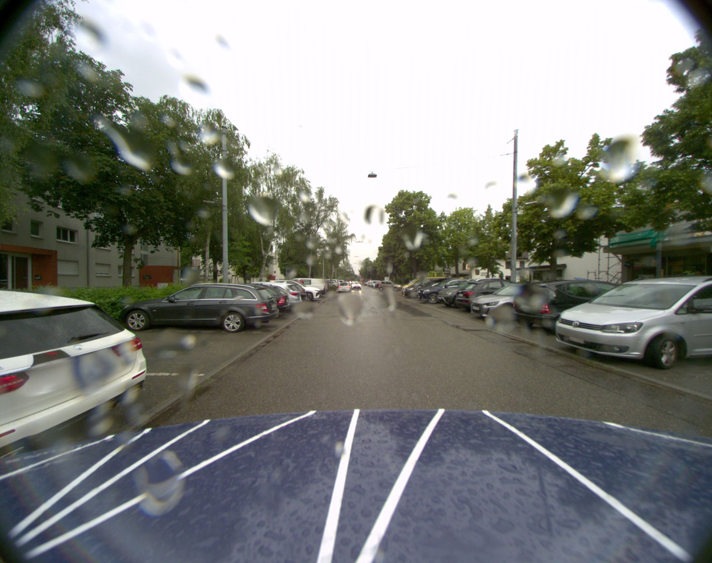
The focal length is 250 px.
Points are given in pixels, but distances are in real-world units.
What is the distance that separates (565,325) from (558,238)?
16696 millimetres

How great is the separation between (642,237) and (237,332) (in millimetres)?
25132

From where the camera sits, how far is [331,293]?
33142 millimetres

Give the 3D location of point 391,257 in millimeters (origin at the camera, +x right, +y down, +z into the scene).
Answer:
(7039, -5451, 52004)

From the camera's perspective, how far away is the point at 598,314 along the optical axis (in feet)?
17.7

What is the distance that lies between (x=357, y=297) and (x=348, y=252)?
55.3 ft

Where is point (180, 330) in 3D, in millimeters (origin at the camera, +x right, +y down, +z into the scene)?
(-5281, 1378, 7473)

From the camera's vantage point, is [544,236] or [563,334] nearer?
[563,334]

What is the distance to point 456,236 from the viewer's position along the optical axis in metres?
33.2

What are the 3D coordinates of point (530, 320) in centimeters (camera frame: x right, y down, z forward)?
(519, 107, 749)

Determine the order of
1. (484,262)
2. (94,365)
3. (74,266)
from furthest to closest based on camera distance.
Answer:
(484,262), (74,266), (94,365)

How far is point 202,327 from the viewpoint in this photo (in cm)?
736

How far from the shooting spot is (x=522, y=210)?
1809 cm

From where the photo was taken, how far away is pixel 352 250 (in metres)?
39.7

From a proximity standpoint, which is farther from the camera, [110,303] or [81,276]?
[81,276]

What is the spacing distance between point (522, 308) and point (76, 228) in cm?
3253

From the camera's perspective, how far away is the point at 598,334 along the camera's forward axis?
4890 millimetres

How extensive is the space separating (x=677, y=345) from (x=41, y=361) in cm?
872

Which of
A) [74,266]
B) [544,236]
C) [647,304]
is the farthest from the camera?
[74,266]

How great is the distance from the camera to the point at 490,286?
13.0m

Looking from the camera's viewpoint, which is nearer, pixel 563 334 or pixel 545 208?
pixel 563 334

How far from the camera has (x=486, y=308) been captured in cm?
975

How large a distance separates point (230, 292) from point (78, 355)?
5.44 m
